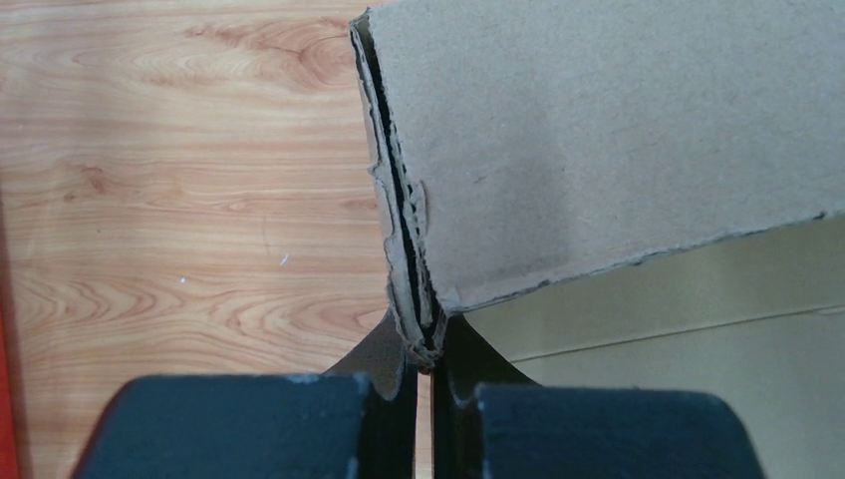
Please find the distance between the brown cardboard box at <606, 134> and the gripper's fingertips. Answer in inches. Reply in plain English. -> The brown cardboard box at <606, 134> lies roughly 3.6 in from the fingertips.
